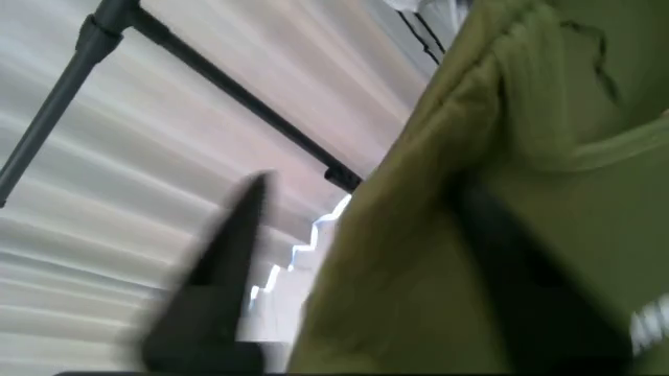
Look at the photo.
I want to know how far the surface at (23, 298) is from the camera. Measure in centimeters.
Close to 136.3 cm.
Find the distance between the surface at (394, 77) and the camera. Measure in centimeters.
It's roughly 121.6 cm from the lens.
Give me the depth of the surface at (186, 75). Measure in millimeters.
It's 1034 mm away.
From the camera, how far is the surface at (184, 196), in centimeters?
Roughly 131.2 cm.
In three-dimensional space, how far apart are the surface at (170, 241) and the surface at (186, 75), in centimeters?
Best guess: 72.8 cm.
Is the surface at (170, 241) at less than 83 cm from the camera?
No.
